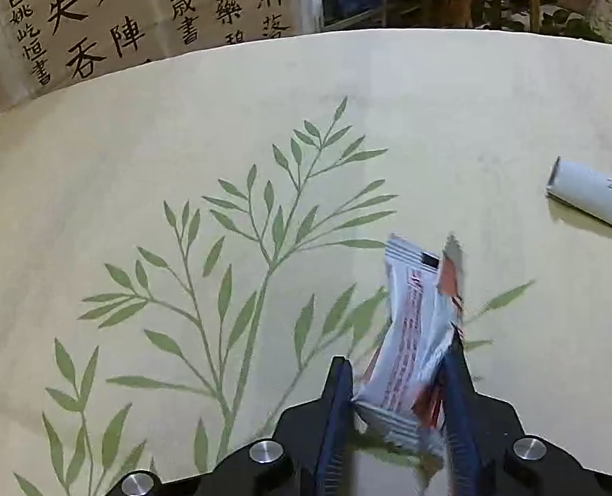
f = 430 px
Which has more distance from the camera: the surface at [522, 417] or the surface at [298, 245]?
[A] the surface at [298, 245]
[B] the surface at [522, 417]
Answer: [A] the surface at [298, 245]
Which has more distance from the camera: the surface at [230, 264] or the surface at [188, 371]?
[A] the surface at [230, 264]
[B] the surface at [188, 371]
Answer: [A] the surface at [230, 264]
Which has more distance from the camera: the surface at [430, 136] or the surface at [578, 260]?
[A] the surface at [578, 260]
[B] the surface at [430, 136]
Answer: [B] the surface at [430, 136]
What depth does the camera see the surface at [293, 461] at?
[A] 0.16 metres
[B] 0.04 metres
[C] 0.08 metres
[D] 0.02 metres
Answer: [C] 0.08 metres
